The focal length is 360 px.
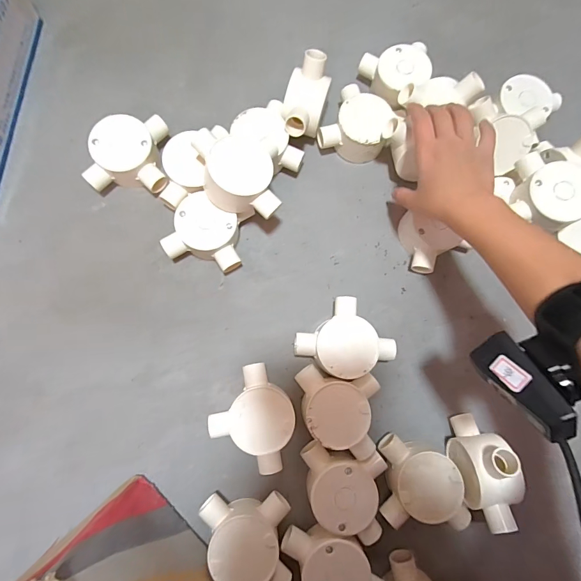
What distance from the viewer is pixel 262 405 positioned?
348 millimetres

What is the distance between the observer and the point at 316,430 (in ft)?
1.140

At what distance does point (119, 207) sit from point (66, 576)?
33.4 cm

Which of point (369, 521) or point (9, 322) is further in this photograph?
point (9, 322)

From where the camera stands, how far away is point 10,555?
34.2cm

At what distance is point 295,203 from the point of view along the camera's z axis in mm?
430

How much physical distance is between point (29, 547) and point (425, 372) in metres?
0.438

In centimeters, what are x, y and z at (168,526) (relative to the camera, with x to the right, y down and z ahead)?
(-11.1, 21.5, 32.6)

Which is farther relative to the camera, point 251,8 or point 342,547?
point 251,8

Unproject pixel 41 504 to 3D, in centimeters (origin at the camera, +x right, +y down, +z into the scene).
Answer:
(-24.9, 21.3, 35.8)

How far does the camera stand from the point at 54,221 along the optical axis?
1.312 feet

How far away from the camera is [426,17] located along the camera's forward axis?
46.6 cm

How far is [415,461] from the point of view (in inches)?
13.85

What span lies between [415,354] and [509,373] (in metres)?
0.175

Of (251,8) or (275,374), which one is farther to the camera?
(251,8)

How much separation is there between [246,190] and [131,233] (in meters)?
0.150

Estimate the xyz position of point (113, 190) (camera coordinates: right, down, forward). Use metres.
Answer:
(-0.203, -0.114, 0.410)

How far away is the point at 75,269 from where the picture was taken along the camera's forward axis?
394mm

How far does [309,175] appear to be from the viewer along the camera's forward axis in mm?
435

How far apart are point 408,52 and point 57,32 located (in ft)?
1.382

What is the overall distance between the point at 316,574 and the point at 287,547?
35 mm
